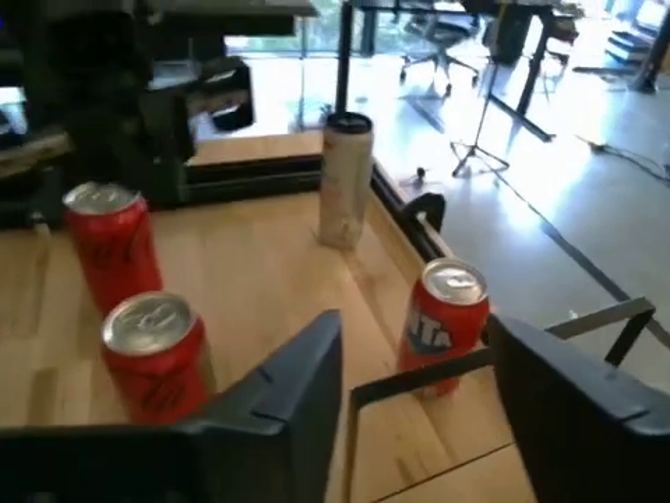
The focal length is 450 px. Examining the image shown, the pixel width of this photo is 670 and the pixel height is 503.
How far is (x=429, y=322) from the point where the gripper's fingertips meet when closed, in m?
0.253

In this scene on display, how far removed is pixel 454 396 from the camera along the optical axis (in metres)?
0.418

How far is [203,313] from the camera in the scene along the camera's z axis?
1.587ft

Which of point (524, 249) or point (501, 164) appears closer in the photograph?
point (524, 249)

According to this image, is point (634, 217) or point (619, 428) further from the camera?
point (634, 217)

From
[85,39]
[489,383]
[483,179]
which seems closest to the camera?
[85,39]

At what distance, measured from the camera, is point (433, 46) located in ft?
11.874

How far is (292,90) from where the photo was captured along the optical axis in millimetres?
3238

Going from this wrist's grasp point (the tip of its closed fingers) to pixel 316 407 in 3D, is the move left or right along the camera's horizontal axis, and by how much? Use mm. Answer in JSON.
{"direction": "left", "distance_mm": 26}

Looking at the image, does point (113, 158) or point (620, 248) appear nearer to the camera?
point (113, 158)

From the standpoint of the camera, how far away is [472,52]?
3660 millimetres

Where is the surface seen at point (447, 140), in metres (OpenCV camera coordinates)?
(0.736, -0.724, 2.891)

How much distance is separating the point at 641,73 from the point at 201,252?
495.6 centimetres

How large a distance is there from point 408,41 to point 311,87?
112.3 centimetres

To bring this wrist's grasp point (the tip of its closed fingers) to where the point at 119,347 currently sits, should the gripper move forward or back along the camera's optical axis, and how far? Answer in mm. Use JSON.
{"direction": "forward", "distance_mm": 190}

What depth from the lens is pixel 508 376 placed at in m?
0.090

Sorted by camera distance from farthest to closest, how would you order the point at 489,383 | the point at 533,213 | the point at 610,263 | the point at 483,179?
the point at 483,179, the point at 533,213, the point at 610,263, the point at 489,383

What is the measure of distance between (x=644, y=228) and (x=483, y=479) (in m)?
2.487

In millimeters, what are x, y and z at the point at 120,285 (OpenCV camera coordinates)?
(-196, 32, 441)

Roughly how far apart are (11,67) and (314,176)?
562 millimetres

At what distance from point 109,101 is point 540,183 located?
103.32 inches

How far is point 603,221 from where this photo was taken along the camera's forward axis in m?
2.270

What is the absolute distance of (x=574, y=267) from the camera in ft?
6.425

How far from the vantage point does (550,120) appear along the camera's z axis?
323.0 centimetres

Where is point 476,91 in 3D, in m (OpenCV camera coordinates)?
(1.147, -1.293, 3.551)

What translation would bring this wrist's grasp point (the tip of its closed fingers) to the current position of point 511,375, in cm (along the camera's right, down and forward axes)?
(1.3, 0.6, -1.9)

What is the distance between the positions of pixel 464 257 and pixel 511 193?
2.331 feet
